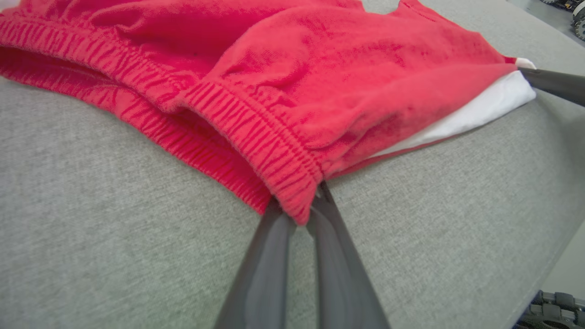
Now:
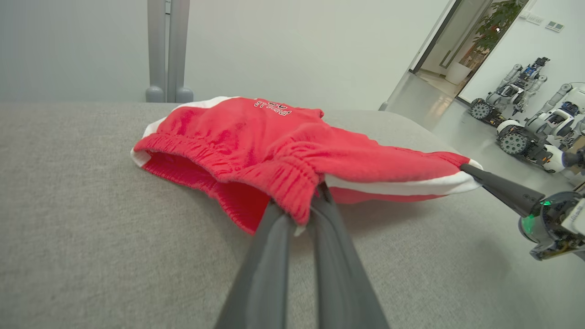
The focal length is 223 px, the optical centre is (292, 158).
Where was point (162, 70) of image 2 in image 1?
out of view
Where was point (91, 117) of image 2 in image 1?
out of view
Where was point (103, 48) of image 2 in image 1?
out of view
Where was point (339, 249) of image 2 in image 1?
on the gripper
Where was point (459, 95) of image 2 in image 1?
out of view
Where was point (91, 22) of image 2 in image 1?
out of view
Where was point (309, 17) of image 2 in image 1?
out of view
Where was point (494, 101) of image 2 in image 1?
out of view
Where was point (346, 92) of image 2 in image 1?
out of view
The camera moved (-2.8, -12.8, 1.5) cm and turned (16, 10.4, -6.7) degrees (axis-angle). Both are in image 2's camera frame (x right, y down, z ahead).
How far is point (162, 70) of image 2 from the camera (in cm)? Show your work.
In image 1: out of view, so can't triangulate
Depth by eye ≈ 51.8 cm
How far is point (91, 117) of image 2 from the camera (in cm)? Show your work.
In image 1: out of view, so can't triangulate
Depth by eye ≈ 22.2 cm
